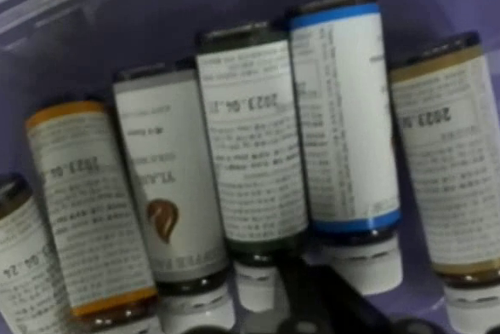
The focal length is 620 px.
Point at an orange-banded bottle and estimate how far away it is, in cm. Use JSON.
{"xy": [72, 135], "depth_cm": 16.6}
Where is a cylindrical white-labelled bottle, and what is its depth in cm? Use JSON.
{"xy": [442, 88], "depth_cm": 15.5}
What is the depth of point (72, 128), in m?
0.166
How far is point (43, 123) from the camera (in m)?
0.168
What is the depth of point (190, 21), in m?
0.178
